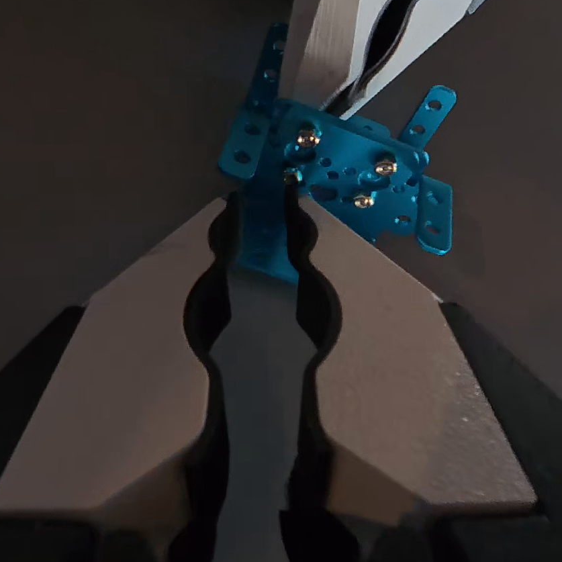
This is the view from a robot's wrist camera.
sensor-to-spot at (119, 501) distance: 7 cm.
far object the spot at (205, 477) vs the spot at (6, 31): The spot at (6, 31).
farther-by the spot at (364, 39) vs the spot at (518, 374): 5 cm.
